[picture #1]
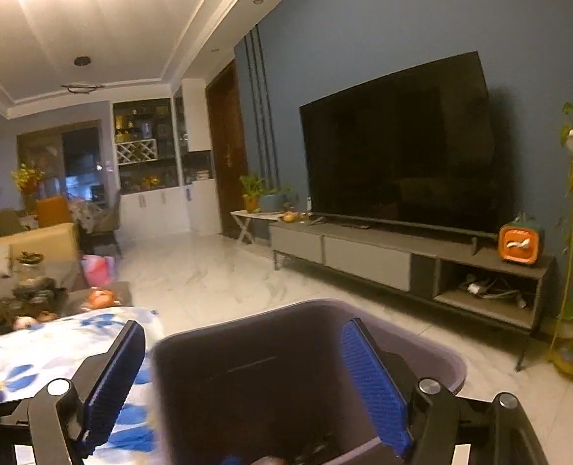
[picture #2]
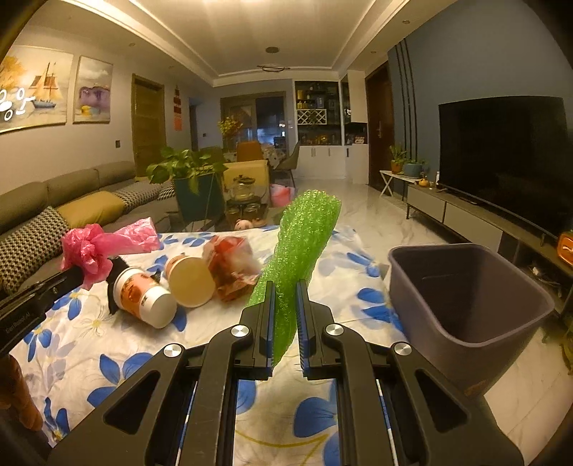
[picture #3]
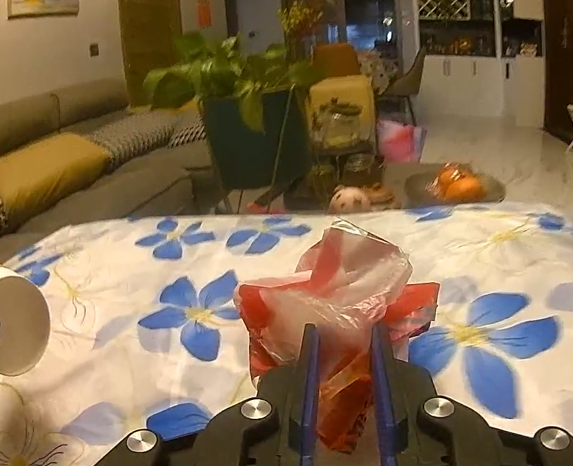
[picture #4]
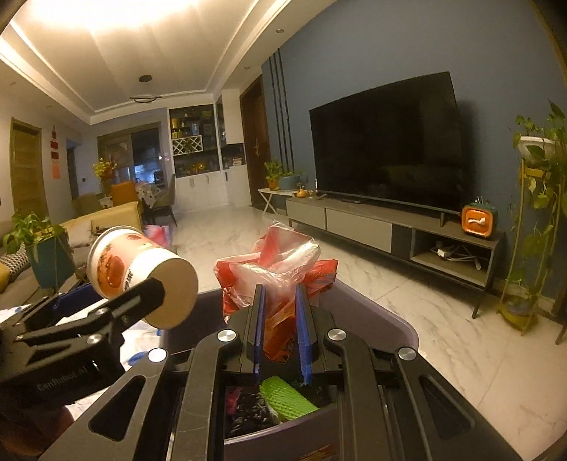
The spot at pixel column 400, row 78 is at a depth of 1.21 metres.
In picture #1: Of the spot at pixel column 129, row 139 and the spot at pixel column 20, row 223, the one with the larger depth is the spot at pixel column 129, row 139.
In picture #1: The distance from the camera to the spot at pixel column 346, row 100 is 1.78 metres.
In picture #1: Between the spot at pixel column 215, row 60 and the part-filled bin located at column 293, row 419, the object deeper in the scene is the spot at pixel column 215, row 60.
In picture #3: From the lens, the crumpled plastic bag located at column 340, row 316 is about 0.13 metres away.
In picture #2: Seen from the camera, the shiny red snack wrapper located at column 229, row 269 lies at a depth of 0.28 metres.
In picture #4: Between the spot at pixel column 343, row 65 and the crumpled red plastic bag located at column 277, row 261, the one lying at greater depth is the spot at pixel column 343, row 65.
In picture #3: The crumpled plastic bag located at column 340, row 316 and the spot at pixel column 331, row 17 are 5.12 metres apart.
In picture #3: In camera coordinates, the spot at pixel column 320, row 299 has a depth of 0.14 metres.
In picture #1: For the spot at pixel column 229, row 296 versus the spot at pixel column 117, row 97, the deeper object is the spot at pixel column 117, row 97.
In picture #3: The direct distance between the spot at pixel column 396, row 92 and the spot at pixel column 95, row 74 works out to 2.51 metres.
